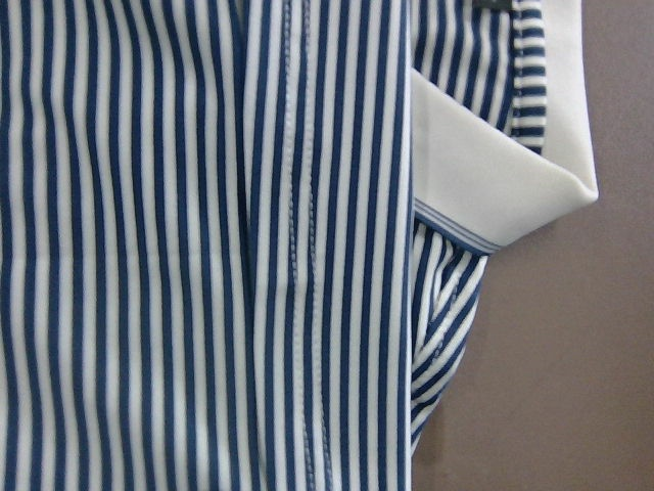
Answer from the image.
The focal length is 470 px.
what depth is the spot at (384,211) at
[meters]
Roughly 0.145 m.

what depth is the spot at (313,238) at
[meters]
Roughly 0.145 m.

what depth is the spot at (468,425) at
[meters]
Roughly 0.169 m.

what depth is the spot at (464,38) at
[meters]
Roughly 0.157 m.

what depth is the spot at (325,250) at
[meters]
Roughly 0.145 m.

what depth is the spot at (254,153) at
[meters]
Roughly 0.141 m.

